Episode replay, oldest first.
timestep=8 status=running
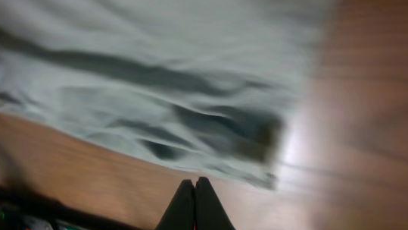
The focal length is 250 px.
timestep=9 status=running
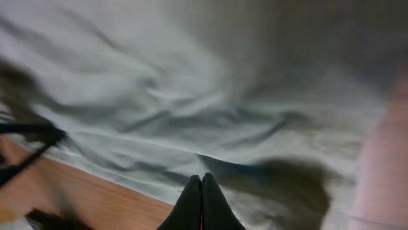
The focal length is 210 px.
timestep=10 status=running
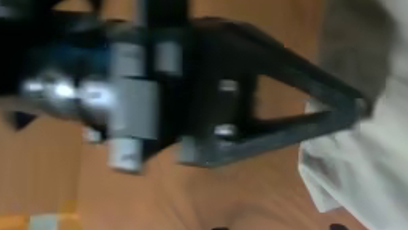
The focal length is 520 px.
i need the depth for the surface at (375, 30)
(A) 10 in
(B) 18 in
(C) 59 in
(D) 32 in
A
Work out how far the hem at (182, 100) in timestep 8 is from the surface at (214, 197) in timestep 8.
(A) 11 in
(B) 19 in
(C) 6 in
C
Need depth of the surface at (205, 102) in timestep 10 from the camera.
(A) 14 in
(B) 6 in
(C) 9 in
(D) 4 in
C
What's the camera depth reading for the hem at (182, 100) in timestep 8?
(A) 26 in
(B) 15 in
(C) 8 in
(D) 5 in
C
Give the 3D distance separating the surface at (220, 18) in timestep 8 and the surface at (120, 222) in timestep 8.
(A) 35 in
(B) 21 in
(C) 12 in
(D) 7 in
C
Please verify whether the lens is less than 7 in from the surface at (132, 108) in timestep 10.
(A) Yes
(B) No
B
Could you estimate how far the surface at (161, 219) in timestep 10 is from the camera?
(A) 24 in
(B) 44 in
A
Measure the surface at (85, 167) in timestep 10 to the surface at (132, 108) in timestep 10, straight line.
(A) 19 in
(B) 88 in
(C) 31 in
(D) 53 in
C
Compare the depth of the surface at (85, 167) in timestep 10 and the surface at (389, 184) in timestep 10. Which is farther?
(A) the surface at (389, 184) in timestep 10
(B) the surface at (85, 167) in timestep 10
B
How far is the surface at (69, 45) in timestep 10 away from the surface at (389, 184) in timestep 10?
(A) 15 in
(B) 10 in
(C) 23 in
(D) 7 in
D
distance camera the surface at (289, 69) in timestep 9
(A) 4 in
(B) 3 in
A
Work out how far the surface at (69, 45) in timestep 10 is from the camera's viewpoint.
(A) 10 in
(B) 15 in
A
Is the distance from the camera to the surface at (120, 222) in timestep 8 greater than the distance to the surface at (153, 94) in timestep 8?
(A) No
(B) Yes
B
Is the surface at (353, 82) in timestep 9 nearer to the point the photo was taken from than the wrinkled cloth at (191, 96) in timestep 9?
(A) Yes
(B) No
A
